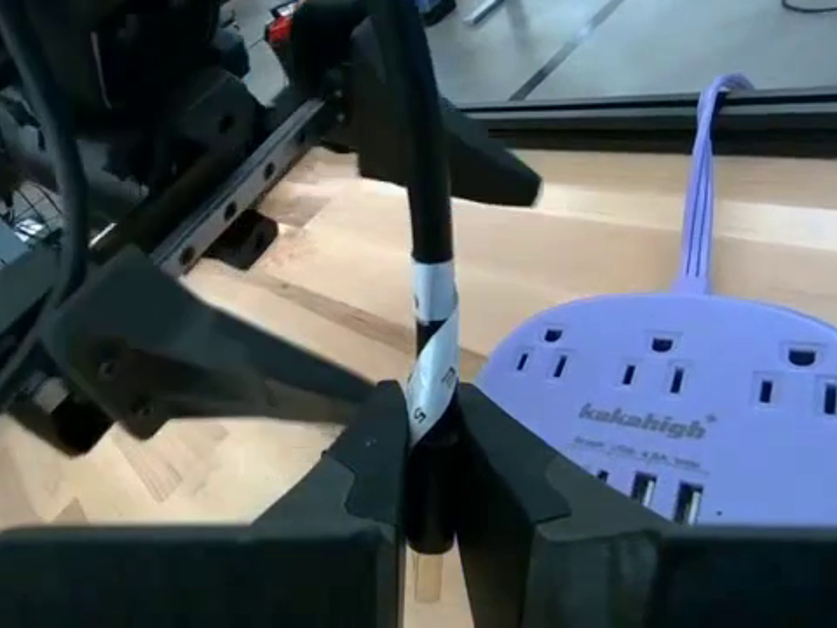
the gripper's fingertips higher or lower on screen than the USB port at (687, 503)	higher
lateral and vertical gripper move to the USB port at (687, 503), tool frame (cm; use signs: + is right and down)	6.3, 3.2
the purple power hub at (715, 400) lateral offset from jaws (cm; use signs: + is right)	7.7
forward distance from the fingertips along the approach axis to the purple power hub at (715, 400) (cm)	3.2
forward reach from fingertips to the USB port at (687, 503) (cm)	1.1
